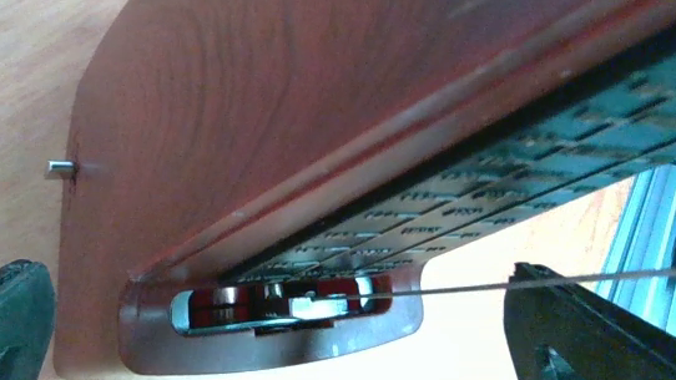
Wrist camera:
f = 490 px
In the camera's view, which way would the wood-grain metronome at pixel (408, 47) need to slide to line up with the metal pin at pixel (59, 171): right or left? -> Left
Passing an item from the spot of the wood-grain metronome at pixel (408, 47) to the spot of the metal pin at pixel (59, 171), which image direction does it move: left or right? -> Left
